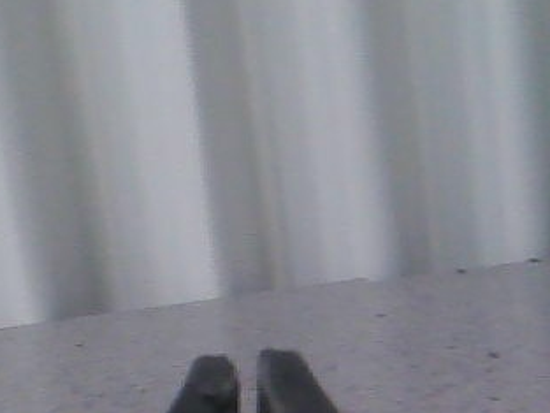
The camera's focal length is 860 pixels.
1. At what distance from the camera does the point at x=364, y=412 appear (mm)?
roughly 478 mm
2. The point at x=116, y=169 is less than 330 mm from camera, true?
no
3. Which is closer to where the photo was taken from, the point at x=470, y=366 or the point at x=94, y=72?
the point at x=470, y=366
